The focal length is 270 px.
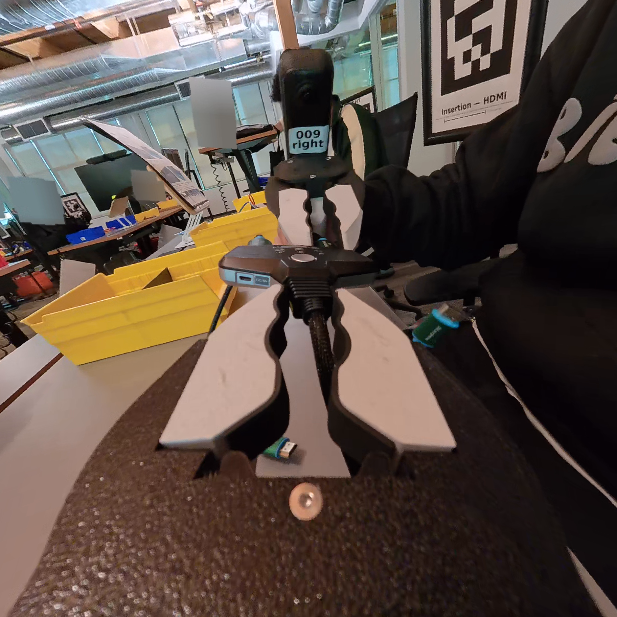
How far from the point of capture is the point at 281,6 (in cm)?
302.9

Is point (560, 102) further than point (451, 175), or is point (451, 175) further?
point (451, 175)

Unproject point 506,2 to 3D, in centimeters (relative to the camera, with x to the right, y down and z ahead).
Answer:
(31.4, -48.4, 44.6)

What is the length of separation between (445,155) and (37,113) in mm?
6917

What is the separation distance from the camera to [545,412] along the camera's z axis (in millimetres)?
238

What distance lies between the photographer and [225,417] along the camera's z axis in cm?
6.7

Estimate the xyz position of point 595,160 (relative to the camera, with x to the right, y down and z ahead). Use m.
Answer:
(0.218, -0.112, 0.211)

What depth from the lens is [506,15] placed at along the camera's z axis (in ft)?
1.485

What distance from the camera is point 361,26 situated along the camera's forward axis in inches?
162.43

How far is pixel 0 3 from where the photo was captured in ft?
7.876

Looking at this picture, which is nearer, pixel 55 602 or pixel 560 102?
pixel 55 602

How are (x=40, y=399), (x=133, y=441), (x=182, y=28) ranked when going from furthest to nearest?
(x=182, y=28) → (x=40, y=399) → (x=133, y=441)

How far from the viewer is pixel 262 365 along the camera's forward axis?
0.271 ft

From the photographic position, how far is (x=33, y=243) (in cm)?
297.1

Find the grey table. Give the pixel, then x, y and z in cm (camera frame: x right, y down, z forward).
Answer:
(36, 411), at (-38.2, 14.6, 37.7)

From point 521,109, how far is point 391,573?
1.420ft

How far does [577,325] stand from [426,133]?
637mm

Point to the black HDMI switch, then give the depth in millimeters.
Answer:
[300,262], 160 millimeters

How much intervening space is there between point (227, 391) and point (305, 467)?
0.184m
